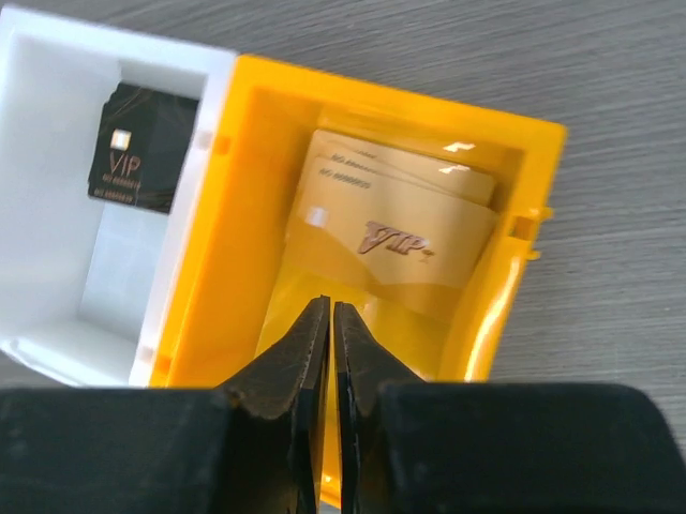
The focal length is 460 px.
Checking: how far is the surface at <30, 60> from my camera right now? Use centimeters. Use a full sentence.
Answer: The photo places the surface at <30, 60> at a depth of 20.9 cm.
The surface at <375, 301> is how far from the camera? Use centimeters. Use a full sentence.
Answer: From the lens, the surface at <375, 301> is about 23.8 cm away.
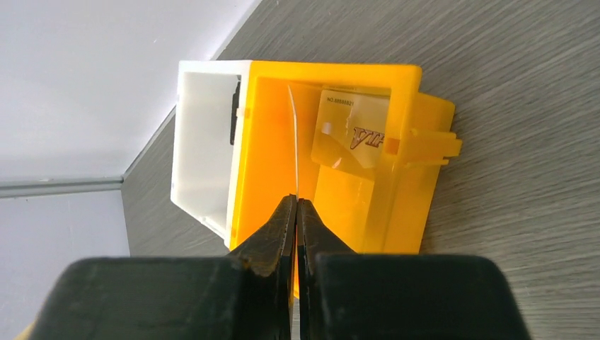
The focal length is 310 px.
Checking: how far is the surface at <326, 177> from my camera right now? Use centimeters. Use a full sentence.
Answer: The photo places the surface at <326, 177> at a depth of 26.0 cm.
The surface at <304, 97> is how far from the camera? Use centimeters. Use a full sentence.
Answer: From the lens, the surface at <304, 97> is about 23.6 cm away.
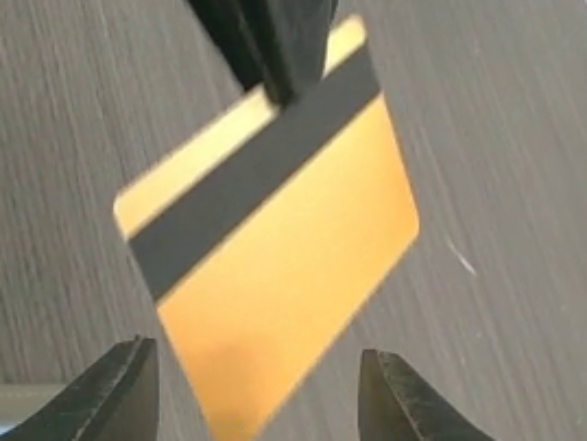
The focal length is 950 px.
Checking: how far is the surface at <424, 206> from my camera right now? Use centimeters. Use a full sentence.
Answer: The photo places the surface at <424, 206> at a depth of 48.5 cm.
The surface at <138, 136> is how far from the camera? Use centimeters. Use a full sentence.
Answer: From the lens, the surface at <138, 136> is about 35.8 cm away.
